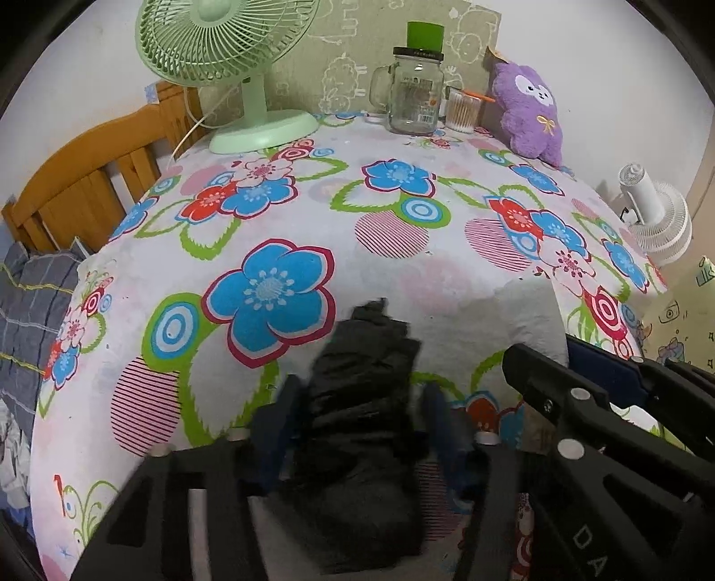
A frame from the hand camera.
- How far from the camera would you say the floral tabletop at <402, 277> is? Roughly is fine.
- It's about 0.17 meters away.
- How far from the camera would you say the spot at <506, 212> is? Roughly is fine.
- It's about 0.22 meters away.
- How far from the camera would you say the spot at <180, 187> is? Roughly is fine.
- It's about 0.25 meters away.
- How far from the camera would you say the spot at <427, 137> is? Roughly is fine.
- It's about 0.34 meters away.
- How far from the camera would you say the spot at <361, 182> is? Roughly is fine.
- It's about 0.24 meters away.
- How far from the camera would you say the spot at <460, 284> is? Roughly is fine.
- It's about 0.17 meters away.
